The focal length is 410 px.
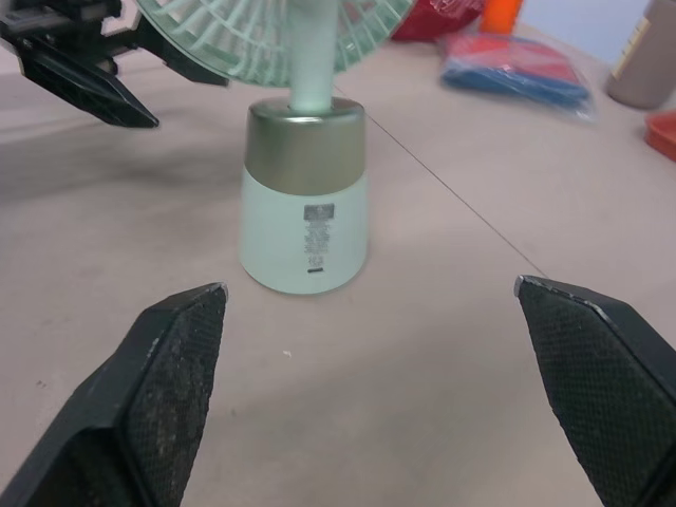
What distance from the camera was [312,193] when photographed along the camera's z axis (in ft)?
0.668

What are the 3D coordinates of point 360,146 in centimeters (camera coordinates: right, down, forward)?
(1.0, -5.7, 20.8)

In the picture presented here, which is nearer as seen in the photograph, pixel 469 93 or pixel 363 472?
pixel 363 472

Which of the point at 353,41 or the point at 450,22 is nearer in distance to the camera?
the point at 353,41

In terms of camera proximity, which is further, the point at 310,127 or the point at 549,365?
the point at 310,127

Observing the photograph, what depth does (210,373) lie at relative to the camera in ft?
0.291

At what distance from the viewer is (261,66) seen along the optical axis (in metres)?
0.187

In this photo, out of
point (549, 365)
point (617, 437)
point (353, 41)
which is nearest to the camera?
point (617, 437)

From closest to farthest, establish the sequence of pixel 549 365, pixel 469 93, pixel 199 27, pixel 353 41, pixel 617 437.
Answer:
pixel 617 437, pixel 549 365, pixel 199 27, pixel 353 41, pixel 469 93

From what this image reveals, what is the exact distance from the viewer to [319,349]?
21.5 cm

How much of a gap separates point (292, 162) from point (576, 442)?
157 mm

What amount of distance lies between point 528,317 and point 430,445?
0.109 meters

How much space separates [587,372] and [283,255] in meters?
0.169

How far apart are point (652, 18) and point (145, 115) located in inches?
19.72

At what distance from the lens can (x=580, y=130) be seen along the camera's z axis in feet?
1.359

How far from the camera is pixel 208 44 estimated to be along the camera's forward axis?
169 mm

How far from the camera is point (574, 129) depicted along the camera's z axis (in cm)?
41.4

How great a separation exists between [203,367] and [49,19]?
0.257 m

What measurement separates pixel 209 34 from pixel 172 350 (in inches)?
5.80

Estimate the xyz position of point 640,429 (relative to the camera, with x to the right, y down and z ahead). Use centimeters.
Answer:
(4.5, 2.6, 6.1)

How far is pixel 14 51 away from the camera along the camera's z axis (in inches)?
8.96

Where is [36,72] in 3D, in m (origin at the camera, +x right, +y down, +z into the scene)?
(-0.172, -0.106, 0.230)

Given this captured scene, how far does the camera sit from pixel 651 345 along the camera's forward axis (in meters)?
0.063
